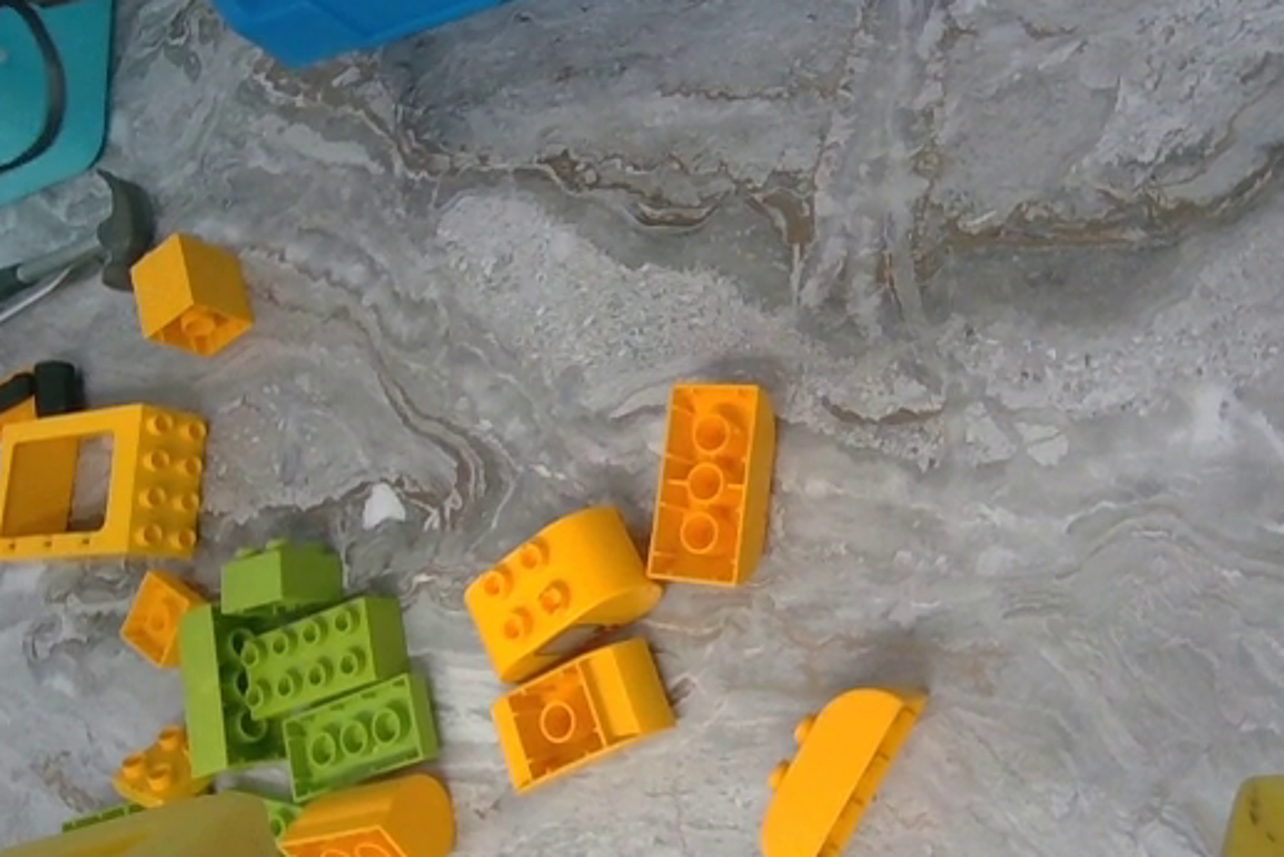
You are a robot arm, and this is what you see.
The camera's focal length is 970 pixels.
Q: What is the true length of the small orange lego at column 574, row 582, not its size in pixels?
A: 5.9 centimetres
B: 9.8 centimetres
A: A: 5.9 centimetres
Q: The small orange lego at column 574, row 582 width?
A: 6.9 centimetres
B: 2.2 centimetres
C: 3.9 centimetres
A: C: 3.9 centimetres
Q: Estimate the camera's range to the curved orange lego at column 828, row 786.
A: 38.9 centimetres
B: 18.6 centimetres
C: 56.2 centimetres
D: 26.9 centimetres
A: D: 26.9 centimetres
